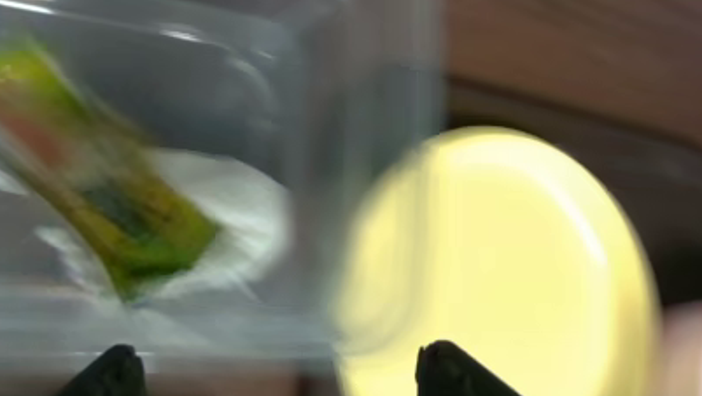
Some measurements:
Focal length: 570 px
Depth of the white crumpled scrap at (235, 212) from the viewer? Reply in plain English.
8 inches from the camera.
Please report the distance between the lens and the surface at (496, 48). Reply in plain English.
Estimated at 13 inches.
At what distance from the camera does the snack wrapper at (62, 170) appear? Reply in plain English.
Roughly 7 inches from the viewpoint.
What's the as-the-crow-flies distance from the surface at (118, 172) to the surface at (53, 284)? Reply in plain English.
About 2 inches, straight-line.
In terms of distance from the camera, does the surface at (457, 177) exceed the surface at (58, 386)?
Yes.
